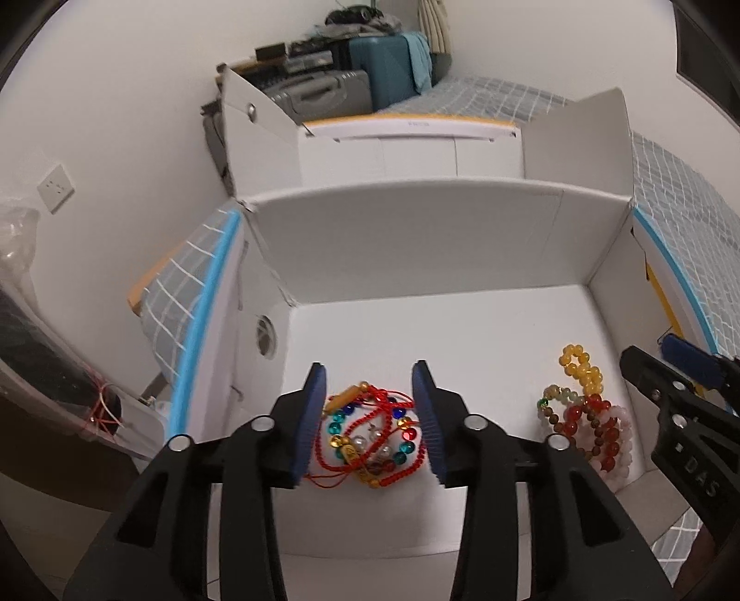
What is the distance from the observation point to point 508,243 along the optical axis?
214 millimetres

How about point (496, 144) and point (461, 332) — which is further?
point (496, 144)

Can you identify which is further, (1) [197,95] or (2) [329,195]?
(1) [197,95]

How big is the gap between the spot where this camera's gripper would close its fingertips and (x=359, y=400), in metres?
0.083

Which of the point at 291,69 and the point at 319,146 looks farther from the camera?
the point at 291,69

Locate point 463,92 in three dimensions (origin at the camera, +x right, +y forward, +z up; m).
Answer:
(0.328, 0.736, 0.724)

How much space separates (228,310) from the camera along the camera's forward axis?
14.9 cm

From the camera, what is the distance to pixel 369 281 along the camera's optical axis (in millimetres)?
248

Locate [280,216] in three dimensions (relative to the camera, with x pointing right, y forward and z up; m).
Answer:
(-0.061, 0.186, 0.062)

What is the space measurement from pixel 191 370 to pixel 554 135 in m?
0.442

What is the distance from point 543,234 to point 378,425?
0.675 feet

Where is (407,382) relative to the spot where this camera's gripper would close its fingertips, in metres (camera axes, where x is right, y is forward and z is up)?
(0.031, 0.088, -0.028)

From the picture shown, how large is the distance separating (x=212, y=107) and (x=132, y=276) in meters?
0.515

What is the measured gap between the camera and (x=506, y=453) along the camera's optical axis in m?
0.062

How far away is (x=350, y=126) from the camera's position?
1.149ft

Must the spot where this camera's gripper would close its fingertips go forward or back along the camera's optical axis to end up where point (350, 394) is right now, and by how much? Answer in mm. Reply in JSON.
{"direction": "forward", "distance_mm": 71}

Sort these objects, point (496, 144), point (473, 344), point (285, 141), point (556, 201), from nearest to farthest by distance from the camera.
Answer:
1. point (556, 201)
2. point (473, 344)
3. point (285, 141)
4. point (496, 144)

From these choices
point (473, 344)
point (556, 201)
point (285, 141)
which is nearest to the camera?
point (556, 201)

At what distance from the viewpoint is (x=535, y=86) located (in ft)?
2.373

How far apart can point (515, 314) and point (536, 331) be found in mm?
27

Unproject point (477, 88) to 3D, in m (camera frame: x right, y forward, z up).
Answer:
(0.395, 0.755, 0.778)

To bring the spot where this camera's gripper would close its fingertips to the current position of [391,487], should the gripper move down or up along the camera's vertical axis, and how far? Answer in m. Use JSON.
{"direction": "down", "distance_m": 0.096}

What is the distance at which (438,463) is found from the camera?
0.072 m

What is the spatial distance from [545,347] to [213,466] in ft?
0.851

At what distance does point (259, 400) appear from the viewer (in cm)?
18.1

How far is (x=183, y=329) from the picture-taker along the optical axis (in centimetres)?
26.7

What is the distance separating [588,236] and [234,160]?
305 mm
